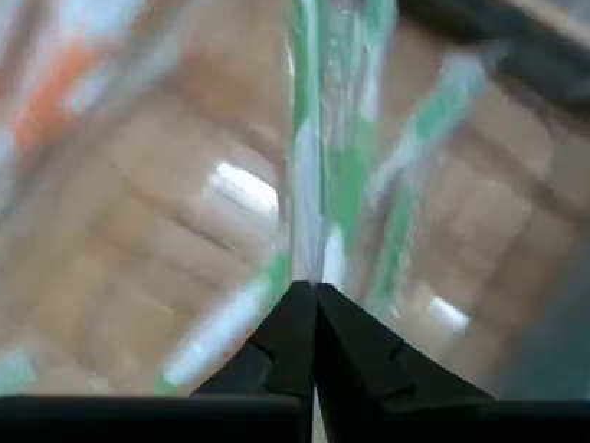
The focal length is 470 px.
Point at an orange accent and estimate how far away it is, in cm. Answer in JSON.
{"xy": [43, 118], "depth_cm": 22.0}
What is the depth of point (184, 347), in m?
0.210
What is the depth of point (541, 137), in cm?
21.9
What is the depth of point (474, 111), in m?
0.220
